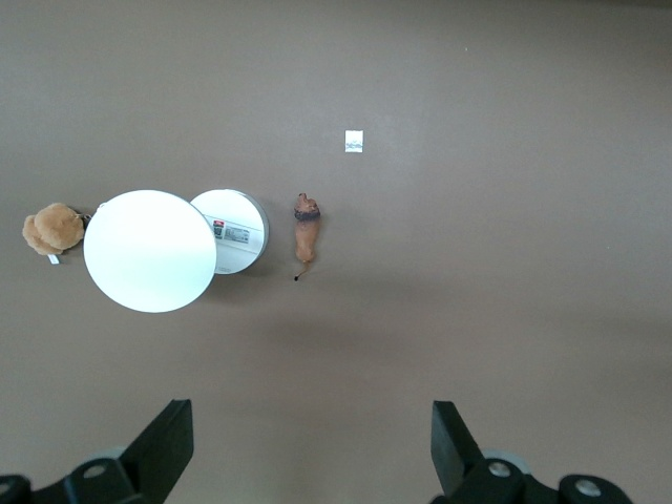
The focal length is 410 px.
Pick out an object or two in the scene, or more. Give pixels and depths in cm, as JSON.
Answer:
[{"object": "white stand", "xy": [149, 249], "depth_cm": 37.5}, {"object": "lion statue", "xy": [305, 232], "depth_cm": 53.8}, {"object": "tan plush bear", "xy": [51, 228], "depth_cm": 55.5}]

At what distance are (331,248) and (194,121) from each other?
0.860 ft

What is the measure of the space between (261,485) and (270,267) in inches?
14.37

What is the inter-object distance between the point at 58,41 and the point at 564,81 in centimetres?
69.5

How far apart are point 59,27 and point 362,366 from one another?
0.64 meters

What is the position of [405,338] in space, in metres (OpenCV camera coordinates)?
(0.101, 0.124, 0.616)

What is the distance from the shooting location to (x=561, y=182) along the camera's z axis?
0.57 meters

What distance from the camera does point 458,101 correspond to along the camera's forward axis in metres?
0.56

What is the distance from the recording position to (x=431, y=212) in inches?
23.04

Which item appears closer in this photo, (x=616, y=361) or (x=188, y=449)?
(x=188, y=449)

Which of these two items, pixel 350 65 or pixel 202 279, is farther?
pixel 350 65

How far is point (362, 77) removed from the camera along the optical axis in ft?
1.82

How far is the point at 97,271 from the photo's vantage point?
0.37 meters

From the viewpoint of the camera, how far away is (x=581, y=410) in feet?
2.07

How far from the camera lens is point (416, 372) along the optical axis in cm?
62.4

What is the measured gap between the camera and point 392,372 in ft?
2.05

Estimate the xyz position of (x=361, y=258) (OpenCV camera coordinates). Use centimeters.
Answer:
(3.3, 0.3, 59.7)

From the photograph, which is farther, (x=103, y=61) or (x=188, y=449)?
(x=103, y=61)
